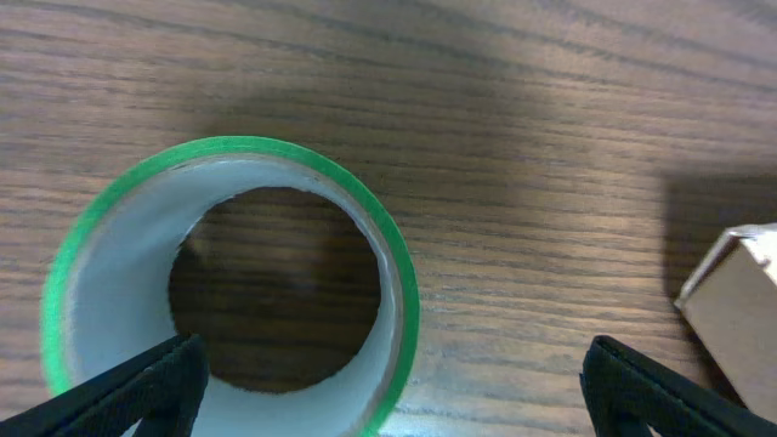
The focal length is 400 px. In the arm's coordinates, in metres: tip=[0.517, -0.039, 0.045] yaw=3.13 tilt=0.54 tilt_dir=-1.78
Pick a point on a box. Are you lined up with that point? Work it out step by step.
Box: at (726, 301)
Spot straight below the gripper: (383, 350)
Gap right in the image ~ 0.124 m
Gap up in the image ~ 0.009 m
Image right, in the arm's axes = (cos(yaw), sin(yaw)) = (cos(3.13), sin(3.13)) = (-1.000, 0.012)
Image up, in the arm's axes = (-sin(yaw), cos(yaw)) = (-0.012, -1.000)
Move = gap right * image right + gap up * image up = 0.124 * (-1.000, 0.012) + 0.009 * (-0.012, -1.000) = (-0.124, -0.008) m
Goal = tip + move = (0.517, -0.039) + (-0.124, -0.008) = (0.393, -0.047) m
Length of the move = sqrt((-0.124)**2 + (-0.008)**2) = 0.124 m
Lined up (within 0.02 m)? 0.124 >= 0.02, so no
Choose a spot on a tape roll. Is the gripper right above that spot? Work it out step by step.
Tape roll: at (106, 319)
Spot straight below the gripper: (383, 350)
Gap right in the image ~ -0.071 m
Gap up in the image ~ 0.007 m
Image right, in the arm's axes = (cos(yaw), sin(yaw)) = (cos(3.13), sin(3.13)) = (-1.000, 0.012)
Image up, in the arm's axes = (-sin(yaw), cos(yaw)) = (-0.012, -1.000)
Move = gap right * image right + gap up * image up = -0.071 * (-1.000, 0.012) + 0.007 * (-0.012, -1.000) = (0.071, -0.008) m
Goal = tip + move = (0.517, -0.039) + (0.071, -0.008) = (0.588, -0.047) m
Length of the move = sqrt(0.071**2 + (-0.008)**2) = 0.071 m
Lined up (within 0.02 m)? 0.071 >= 0.02, so no
